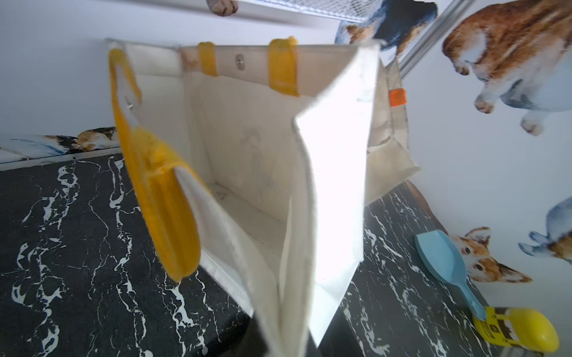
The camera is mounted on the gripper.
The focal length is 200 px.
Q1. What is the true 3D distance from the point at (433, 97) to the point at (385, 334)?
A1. approx. 62.3 centimeters

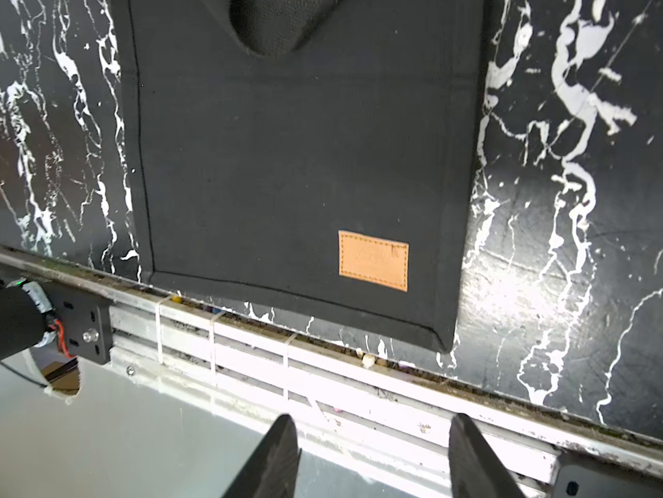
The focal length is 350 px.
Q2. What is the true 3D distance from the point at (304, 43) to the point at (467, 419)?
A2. approx. 21.8 centimeters

